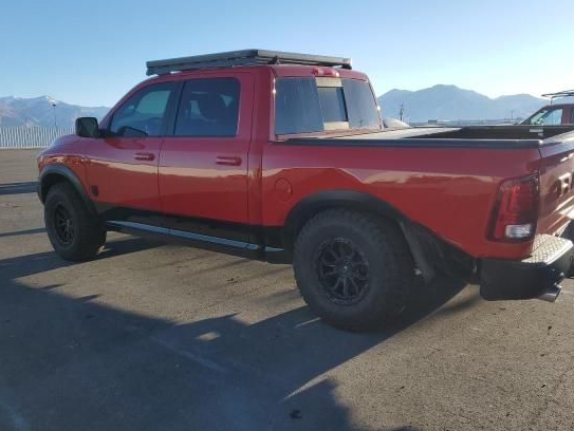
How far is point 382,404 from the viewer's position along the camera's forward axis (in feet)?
8.83

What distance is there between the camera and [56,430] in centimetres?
254

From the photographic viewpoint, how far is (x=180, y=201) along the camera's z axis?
14.7ft

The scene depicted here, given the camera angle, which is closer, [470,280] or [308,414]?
[308,414]

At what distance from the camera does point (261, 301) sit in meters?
4.28

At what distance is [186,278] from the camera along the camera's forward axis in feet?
16.4

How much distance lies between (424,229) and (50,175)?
4.54 metres

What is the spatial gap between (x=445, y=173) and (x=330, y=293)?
1.26m

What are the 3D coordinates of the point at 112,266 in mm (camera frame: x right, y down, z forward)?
(-1931, 567, 5530)

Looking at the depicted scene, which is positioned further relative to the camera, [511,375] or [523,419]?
[511,375]

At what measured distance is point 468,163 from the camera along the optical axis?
287cm

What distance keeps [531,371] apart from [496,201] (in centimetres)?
109

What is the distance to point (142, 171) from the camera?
4.75 meters

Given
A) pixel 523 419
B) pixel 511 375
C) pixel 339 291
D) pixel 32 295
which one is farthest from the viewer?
pixel 32 295

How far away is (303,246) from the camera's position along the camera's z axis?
12.2 ft

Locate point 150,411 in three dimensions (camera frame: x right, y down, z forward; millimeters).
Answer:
(-734, 1057, 2692)

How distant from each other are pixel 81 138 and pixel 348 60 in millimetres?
3003

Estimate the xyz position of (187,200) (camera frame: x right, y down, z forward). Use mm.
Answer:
(-880, -137, 4397)

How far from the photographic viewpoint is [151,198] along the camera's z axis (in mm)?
4733

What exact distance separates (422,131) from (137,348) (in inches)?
127

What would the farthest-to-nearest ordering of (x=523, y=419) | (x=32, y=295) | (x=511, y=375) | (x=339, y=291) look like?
1. (x=32, y=295)
2. (x=339, y=291)
3. (x=511, y=375)
4. (x=523, y=419)

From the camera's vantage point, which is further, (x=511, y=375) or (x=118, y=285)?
(x=118, y=285)

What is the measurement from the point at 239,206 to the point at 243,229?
20 centimetres
